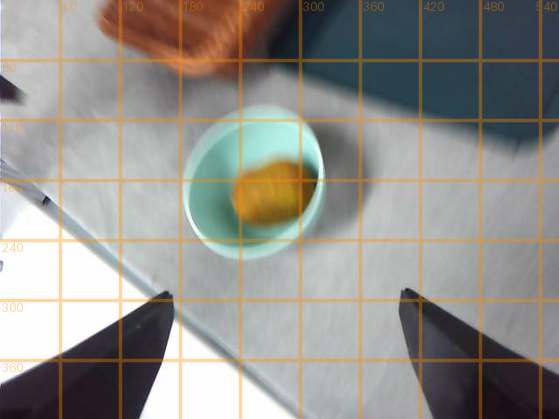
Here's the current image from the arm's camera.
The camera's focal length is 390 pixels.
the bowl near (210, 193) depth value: 13.2 in
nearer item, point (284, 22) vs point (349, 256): point (349, 256)
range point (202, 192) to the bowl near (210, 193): 0.3 in
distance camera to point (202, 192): 13.0 in
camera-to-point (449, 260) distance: 11.4 in
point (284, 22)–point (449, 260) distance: 11.2 in
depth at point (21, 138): 20.2 in
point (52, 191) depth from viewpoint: 18.3 in
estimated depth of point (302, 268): 13.0 in
